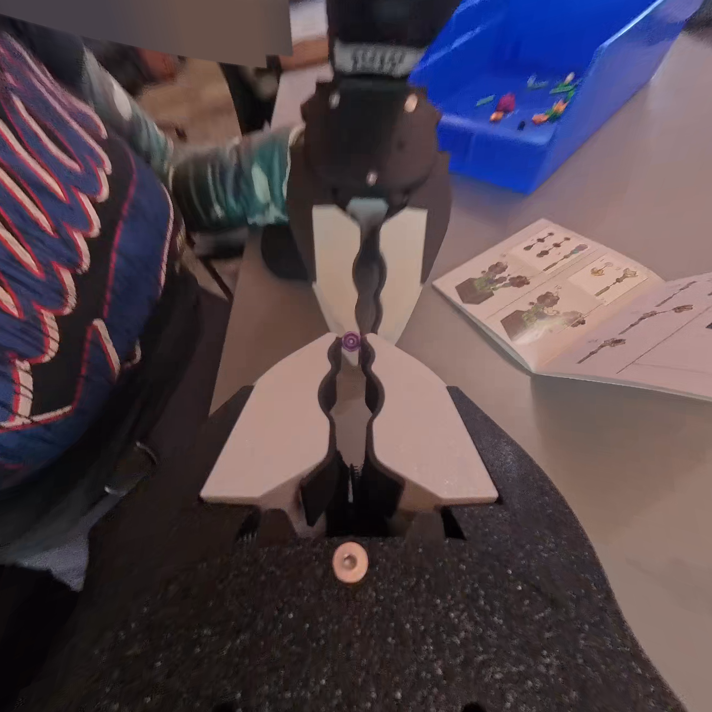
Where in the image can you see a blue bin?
(501, 127)

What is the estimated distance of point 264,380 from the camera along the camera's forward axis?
97 mm

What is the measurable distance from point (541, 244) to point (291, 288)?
0.21 meters

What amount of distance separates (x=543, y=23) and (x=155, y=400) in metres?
0.61

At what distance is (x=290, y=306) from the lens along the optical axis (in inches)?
10.01

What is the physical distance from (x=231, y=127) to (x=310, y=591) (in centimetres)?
303.9

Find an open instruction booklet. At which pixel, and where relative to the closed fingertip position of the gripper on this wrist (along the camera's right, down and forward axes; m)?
(577,307), offset (0.154, -0.025, 0.060)

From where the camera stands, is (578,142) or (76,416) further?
(578,142)

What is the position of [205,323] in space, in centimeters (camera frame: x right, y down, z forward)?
(-13.7, -2.9, 27.1)

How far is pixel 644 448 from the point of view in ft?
0.53

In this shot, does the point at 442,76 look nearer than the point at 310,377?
No

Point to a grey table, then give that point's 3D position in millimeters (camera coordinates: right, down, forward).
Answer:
(577, 443), at (124, 49, 167)

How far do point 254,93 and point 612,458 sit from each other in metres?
1.08

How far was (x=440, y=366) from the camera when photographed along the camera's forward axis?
0.20 m

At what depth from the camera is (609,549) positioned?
141 millimetres

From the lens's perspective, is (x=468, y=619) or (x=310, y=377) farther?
(x=310, y=377)

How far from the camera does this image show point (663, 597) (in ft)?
0.43

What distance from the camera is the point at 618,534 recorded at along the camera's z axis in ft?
0.47

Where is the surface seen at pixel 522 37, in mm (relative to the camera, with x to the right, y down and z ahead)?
(222, -424, 397)

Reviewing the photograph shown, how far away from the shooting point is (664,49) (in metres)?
0.31
